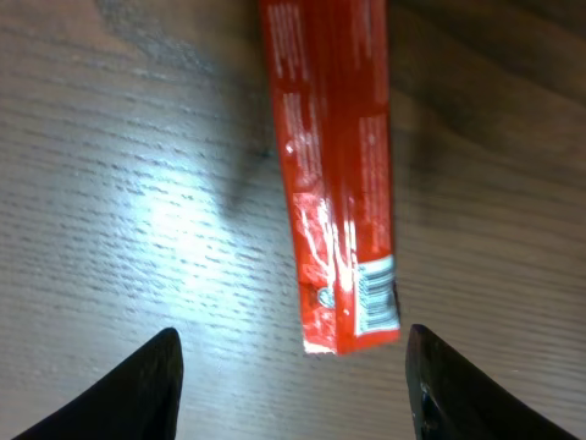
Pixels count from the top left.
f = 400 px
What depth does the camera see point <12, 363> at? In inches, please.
5.7 in
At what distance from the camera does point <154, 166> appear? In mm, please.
113 mm
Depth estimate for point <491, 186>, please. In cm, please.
12.0 cm
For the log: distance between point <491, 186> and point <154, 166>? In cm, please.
10.0 cm
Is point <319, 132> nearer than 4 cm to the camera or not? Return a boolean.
false
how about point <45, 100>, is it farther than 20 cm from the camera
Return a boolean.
false
